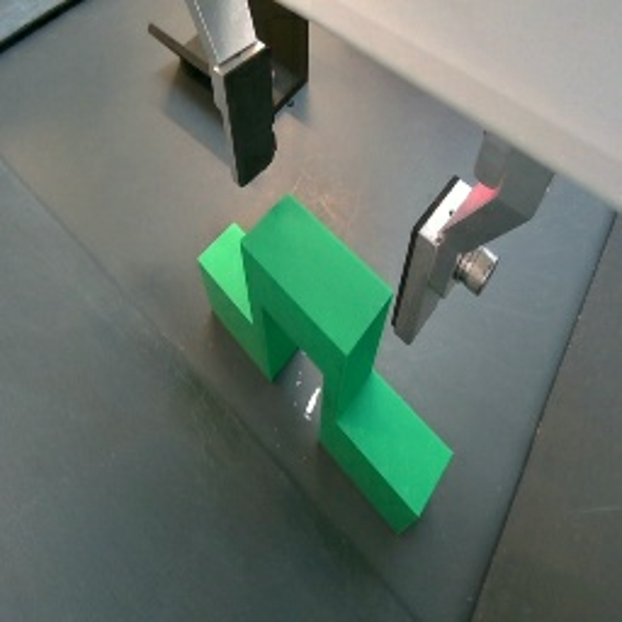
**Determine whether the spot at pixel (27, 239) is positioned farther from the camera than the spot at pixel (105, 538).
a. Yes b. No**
a

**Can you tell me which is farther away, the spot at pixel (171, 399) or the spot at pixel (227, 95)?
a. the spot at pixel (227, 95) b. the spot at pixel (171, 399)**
b

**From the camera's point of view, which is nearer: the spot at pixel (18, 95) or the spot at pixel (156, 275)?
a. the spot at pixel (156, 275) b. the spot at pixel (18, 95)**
a

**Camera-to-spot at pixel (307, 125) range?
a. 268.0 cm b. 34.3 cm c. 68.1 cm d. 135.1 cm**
b

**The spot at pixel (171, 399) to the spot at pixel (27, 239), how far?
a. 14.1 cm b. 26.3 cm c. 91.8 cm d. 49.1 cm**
a

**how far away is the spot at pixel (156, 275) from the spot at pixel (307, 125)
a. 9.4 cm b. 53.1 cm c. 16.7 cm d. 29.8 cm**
c

